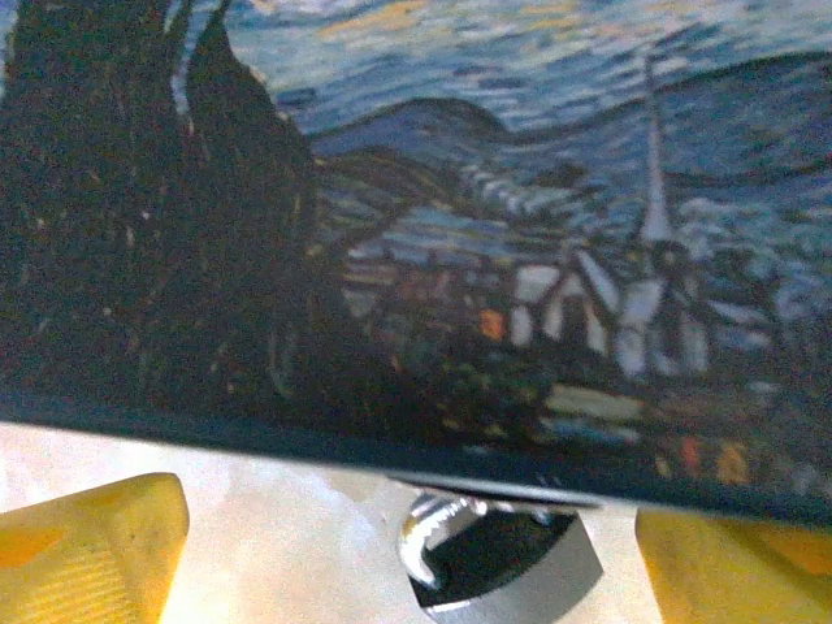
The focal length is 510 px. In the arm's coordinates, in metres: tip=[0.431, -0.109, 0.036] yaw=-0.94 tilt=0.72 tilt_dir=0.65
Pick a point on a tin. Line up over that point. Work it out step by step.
Tin: at (520, 234)
Going straight down, the gripper lands at: (411, 502)
Gap right in the image ≈ 0.012 m
Gap up in the image ≈ 0.030 m
Image right, in the arm's axes = (cos(yaw), sin(yaw)) = (cos(-0.94), sin(-0.94)) = (0.590, -0.808)
Image up, in the arm's axes = (-sin(yaw), cos(yaw)) = (0.808, 0.590)
Move = gap right · image right + gap up · image up = 0.012 · (0.590, -0.808) + 0.030 · (0.808, 0.590) = (0.031, 0.008) m
New position = tip + move = (0.431, -0.109) + (0.031, 0.008) = (0.462, -0.101) m
Length of the move = √(0.031² + 0.008²) = 0.032 m
Lined up already (within 0.02 m)? 0.032 ≥ 0.02, so no
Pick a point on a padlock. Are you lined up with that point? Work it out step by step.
Padlock: at (514, 572)
Going straight down, the gripper lands at: (411, 502)
Gap right in the image ≈ 0.017 m
Gap up in the image ≈ -0.010 m
Image right, in the arm's axes = (cos(yaw), sin(yaw)) = (cos(-0.94), sin(-0.94)) = (0.590, -0.808)
Image up, in the arm's axes = (-sin(yaw), cos(yaw)) = (0.808, 0.590)
Move = gap right · image right + gap up · image up = 0.017 · (0.590, -0.808) + (-0.010) · (0.808, 0.590) = (0.002, -0.020) m
New position = tip + move = (0.431, -0.109) + (0.002, -0.020) = (0.433, -0.129) m
Length of the move = √(0.002² + (-0.020)²) = 0.02010 m
Lined up (within 0.02 m)? 0.02010 ≥ 0.02, so no
